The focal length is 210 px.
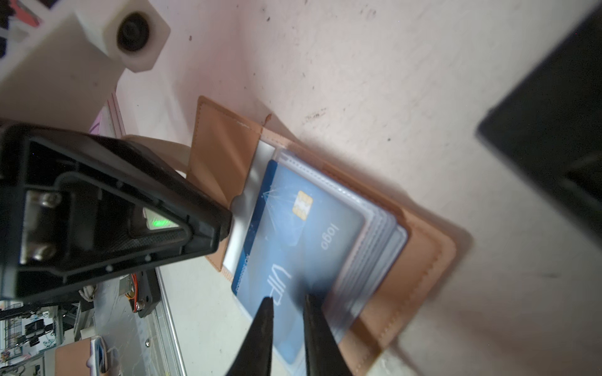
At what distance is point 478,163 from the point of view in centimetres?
6.6

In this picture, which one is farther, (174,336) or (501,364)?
(174,336)

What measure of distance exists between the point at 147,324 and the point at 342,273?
1.037 feet

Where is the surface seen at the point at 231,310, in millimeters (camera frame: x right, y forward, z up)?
(-45, 162, -89)

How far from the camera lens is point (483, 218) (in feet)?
0.218

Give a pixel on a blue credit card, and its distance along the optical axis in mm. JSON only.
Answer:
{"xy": [293, 234], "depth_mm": 101}

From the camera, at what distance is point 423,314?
0.079 metres

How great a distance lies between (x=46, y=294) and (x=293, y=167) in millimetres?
116

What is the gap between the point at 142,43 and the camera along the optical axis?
111mm

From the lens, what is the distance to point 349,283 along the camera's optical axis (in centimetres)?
8.5

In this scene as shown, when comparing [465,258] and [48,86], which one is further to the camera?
[48,86]

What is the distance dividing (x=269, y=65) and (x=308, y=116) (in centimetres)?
4.2

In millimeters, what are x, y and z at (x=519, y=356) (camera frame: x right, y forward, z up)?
(69, 63, -47)

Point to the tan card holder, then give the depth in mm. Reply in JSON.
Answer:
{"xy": [417, 260], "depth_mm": 76}

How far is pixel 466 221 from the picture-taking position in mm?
69

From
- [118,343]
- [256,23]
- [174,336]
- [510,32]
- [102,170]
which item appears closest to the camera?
[510,32]

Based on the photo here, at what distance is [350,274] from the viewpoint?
84mm

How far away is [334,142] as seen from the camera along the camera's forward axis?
0.098 metres
